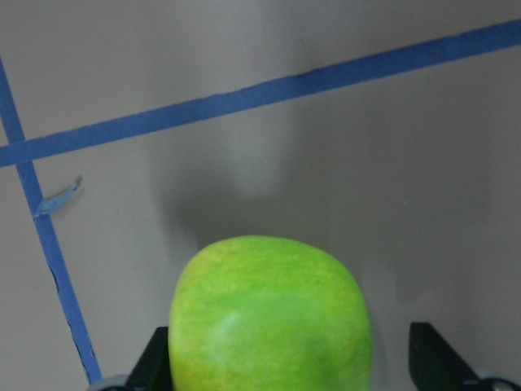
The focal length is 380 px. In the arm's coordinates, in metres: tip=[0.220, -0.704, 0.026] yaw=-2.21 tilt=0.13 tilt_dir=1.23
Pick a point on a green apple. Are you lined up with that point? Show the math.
Green apple: pixel (269, 313)
Spot straight below the gripper: (291, 332)
Offset right in the image ≈ -0.007 m
Offset up in the image ≈ 0.017 m
Image right, in the arm's axes = (cos(yaw), sin(yaw)) = (cos(-2.21), sin(-2.21)) = (-0.597, -0.803)
Image up, in the arm's axes = (-sin(yaw), cos(yaw)) = (0.803, -0.597)
Move = offset right · image right + offset up · image up = -0.007 · (-0.597, -0.803) + 0.017 · (0.803, -0.597) = (0.018, -0.005) m
Target = tip + move = (0.220, -0.704) + (0.018, -0.005) = (0.238, -0.709) m
Distance to move = √(0.018² + (-0.005)²) = 0.019 m
Lined up (within 0.02 m)? 0.019 < 0.02, so yes
